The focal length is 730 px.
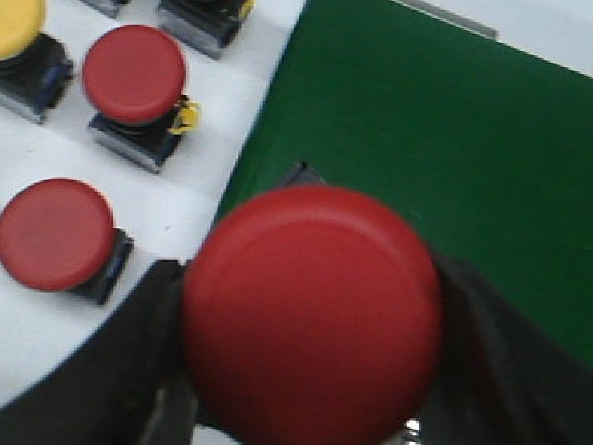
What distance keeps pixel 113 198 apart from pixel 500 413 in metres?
0.265

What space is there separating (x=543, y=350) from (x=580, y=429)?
0.74 inches

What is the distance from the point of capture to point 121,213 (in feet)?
1.076

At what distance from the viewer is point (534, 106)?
0.290m

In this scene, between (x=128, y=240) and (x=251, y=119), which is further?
(x=251, y=119)

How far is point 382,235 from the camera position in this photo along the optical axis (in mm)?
106

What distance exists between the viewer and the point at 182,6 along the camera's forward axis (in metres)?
0.314

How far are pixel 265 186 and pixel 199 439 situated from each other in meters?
0.116

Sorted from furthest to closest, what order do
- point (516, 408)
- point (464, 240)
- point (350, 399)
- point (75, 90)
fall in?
point (75, 90)
point (464, 240)
point (350, 399)
point (516, 408)

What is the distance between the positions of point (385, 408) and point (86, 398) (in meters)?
0.044

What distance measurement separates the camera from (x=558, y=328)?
0.273 m

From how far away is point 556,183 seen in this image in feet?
0.935

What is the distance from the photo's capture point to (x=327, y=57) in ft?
0.925

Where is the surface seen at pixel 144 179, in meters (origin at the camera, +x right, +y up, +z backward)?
(-0.069, 0.020, -0.332)

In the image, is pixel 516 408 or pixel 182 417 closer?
pixel 516 408

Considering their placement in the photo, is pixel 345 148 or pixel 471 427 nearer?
pixel 471 427

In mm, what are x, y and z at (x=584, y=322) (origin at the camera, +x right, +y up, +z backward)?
(107, -36, -276)

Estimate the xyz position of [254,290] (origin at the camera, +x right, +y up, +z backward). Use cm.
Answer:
(-0.6, -1.0, -10.5)

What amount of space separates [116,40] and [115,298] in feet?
0.381

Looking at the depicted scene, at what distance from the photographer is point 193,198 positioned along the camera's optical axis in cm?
33.3

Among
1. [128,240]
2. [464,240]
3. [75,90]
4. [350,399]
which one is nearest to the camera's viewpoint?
[350,399]

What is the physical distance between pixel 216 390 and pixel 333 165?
0.573ft

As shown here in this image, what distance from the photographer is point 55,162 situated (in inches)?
12.91
